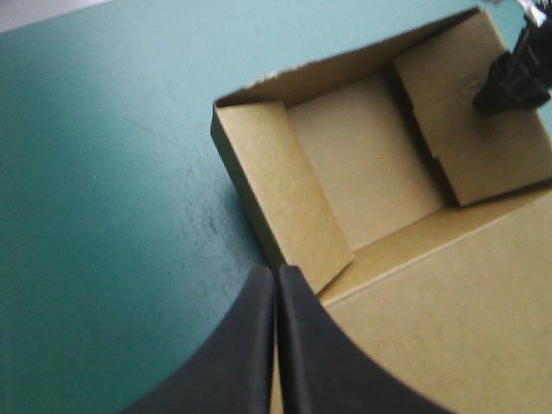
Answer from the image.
Less than 170mm between the lens and the spot at pixel <40, 323>?

No

Would you say the spot at pixel <45, 98> lies more than 400mm from where the camera is?

Yes

Find out if the spot at pixel <166, 134> is farther than 800mm from the camera

No

How far into the scene is the spot at pixel <520, 78>, counting from the camera? I need it in mm.

357

Which is more close to camera, the spot at pixel <109, 259> or the spot at pixel <56, 22>?

spot at pixel <109, 259>

